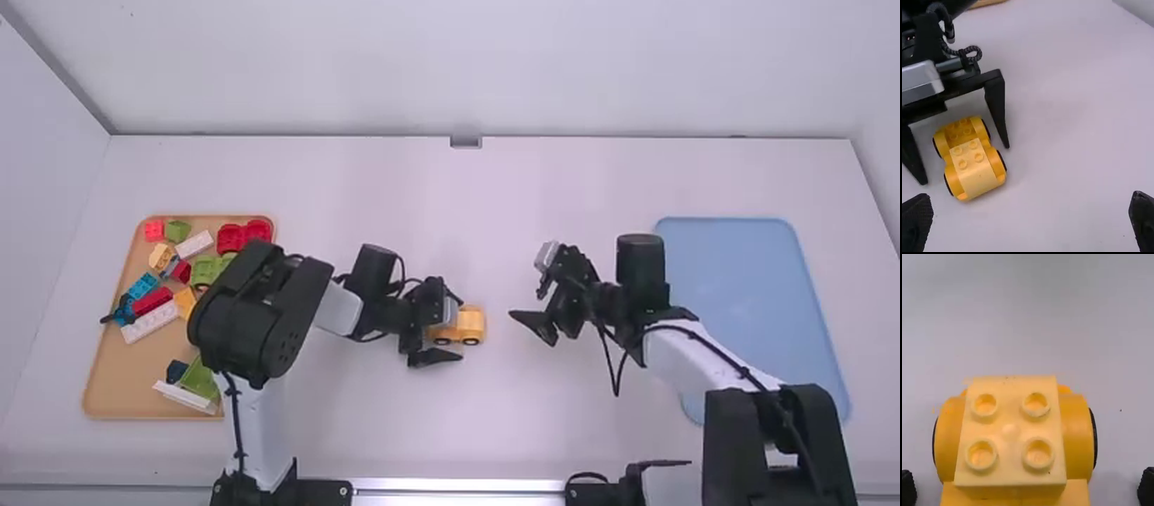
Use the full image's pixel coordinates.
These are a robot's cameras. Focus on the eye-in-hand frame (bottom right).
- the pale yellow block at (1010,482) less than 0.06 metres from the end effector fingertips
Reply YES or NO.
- YES
